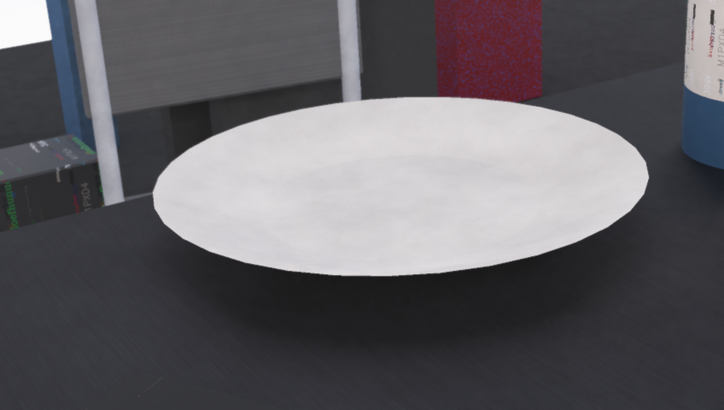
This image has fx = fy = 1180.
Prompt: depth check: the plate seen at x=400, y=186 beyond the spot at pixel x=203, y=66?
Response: No.

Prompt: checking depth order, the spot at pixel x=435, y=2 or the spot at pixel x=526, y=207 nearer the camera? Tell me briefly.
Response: The spot at pixel x=526, y=207, I think.

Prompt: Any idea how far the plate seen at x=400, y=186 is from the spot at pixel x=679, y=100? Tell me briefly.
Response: About 24.0 centimetres apart.

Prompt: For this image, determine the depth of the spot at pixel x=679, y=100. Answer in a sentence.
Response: Its depth is about 79.5 centimetres.

